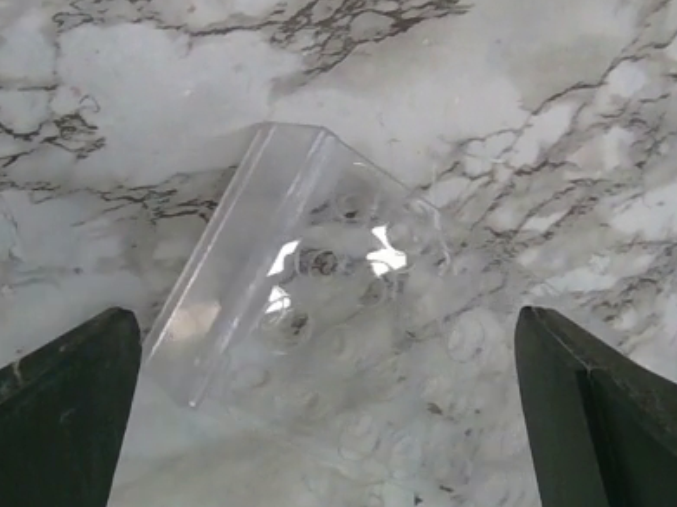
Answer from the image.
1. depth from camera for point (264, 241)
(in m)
~0.219m.
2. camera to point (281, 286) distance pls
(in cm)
~22.5cm.
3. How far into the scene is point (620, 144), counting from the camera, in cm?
~28.6cm.
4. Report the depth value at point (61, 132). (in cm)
~18.7cm.
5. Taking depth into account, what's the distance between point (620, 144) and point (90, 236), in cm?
~20.0cm.
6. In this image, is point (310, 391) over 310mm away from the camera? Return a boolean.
False
